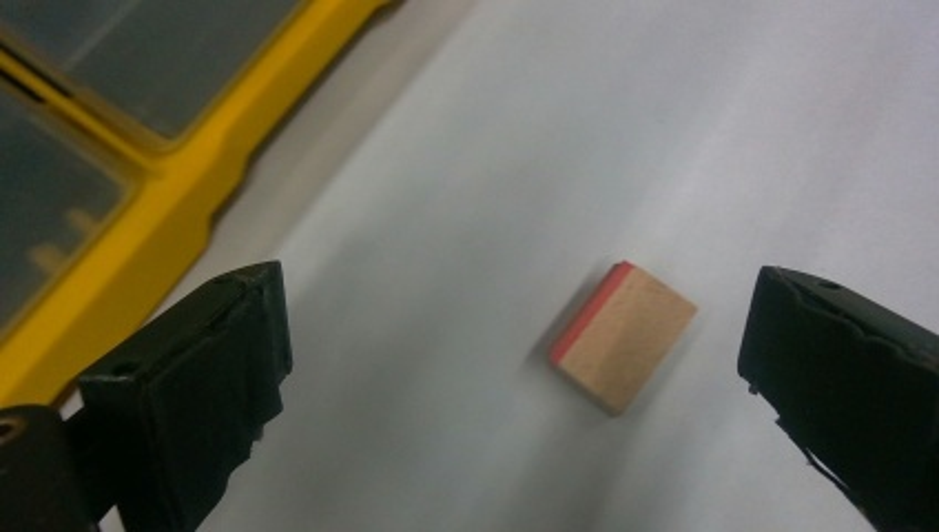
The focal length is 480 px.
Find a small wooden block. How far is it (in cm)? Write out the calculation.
Pixel: (612, 349)
Endpoints: (582, 387), (660, 282)
Span in pixels = √((660 - 582)² + (387 - 282)²) = 131 px
Real span ≈ 3.5 cm
Depth = focal length × real span / span in pixels = 480 × 3.5 / 131 = 12.8 cm
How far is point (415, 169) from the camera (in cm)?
17.1
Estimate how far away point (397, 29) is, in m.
0.193
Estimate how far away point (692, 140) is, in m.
0.160
